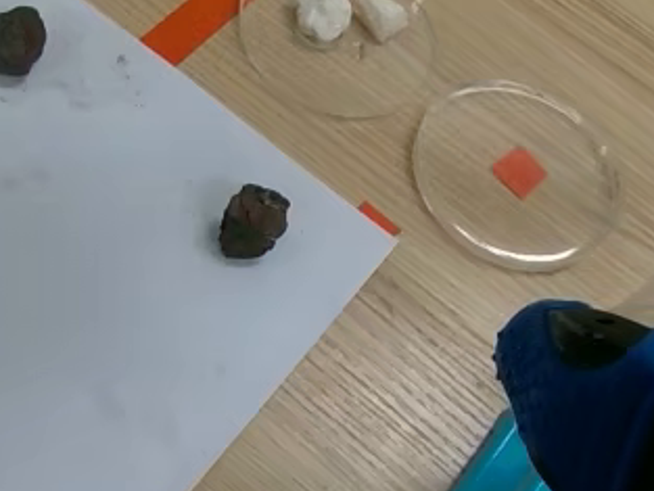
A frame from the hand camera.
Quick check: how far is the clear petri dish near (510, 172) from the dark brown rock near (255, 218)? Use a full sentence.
A straight line from the clear petri dish near (510, 172) to the dark brown rock near (255, 218) would be 4.8 inches long.
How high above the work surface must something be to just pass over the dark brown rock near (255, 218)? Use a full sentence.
The top of the dark brown rock near (255, 218) is 0.8 inches above the work surface.
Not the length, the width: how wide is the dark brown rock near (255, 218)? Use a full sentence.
The dark brown rock near (255, 218) measures 1.0 inches across.
